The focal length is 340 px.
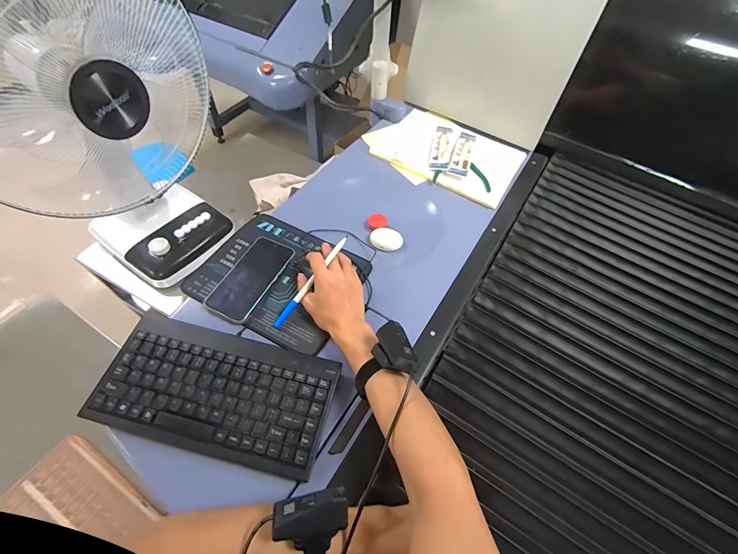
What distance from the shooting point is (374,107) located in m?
0.870

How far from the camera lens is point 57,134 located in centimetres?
58.2

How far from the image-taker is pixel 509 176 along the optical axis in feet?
2.501

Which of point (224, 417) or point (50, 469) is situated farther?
point (50, 469)

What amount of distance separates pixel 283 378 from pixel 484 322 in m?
0.335

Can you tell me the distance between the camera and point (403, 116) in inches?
33.82

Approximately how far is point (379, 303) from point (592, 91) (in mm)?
1452

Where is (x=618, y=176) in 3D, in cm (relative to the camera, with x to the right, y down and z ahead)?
(58.0, -23.2, 78.2)

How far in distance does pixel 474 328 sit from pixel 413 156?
1.416 ft

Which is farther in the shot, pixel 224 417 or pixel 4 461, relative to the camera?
pixel 4 461

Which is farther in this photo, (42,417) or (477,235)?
(42,417)

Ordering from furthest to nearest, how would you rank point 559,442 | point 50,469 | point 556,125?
point 556,125 → point 50,469 → point 559,442

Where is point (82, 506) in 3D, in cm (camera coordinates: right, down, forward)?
(-50.2, 40.2, 58.9)

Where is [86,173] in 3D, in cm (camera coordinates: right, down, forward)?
(-57.2, -20.9, 68.3)

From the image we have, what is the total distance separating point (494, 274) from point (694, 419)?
1.122 feet

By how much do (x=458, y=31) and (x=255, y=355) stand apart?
809mm

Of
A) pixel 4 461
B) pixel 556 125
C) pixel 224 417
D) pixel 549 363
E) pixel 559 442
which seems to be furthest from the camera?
pixel 556 125

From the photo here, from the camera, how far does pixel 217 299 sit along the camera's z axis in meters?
0.520

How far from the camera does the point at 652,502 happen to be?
430 mm

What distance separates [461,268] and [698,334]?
412 millimetres

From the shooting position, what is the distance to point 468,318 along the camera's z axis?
1.846 ft

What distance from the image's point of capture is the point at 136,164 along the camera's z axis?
73.5 cm

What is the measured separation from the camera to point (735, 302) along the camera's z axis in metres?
0.632
